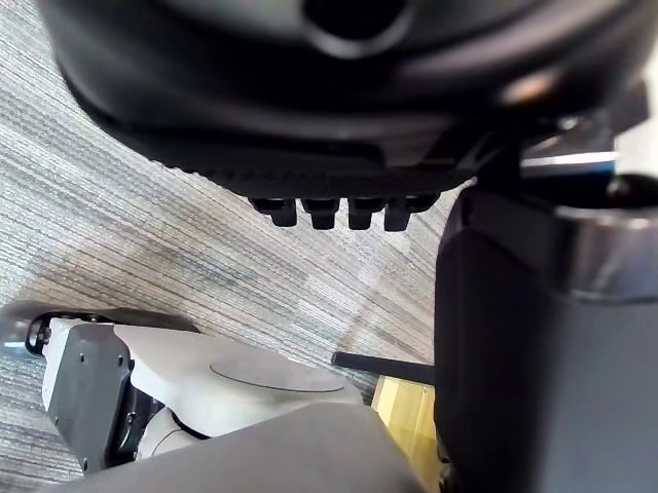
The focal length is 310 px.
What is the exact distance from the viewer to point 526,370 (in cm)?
3.2

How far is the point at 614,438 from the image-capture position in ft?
0.093

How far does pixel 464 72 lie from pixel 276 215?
8.4 centimetres

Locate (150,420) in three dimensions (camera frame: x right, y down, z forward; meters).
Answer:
(-0.069, 0.057, 0.110)

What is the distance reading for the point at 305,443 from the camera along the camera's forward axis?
7.3 cm

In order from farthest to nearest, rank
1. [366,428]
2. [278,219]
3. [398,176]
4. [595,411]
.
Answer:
1. [278,219]
2. [366,428]
3. [398,176]
4. [595,411]

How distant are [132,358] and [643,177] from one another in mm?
159

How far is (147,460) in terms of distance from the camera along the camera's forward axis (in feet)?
0.210

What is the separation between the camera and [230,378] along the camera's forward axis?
104mm

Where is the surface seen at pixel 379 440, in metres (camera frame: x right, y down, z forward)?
(0.010, 0.046, 0.080)

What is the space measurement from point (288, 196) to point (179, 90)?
39 mm

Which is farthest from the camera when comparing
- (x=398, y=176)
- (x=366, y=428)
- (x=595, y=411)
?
(x=366, y=428)

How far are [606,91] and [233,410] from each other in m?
0.108

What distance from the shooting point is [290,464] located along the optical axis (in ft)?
0.213

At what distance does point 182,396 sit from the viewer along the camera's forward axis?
98 mm

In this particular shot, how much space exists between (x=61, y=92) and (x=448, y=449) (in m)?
0.478

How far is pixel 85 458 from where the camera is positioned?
134 mm

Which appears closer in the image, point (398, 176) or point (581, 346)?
point (581, 346)

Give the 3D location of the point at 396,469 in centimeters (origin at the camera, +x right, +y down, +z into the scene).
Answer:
(1.2, 4.7, 6.9)

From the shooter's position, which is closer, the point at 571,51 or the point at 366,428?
the point at 571,51

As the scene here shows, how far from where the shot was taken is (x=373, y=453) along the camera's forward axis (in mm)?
74

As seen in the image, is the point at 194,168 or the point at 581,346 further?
the point at 194,168

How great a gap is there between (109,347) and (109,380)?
0.052 ft
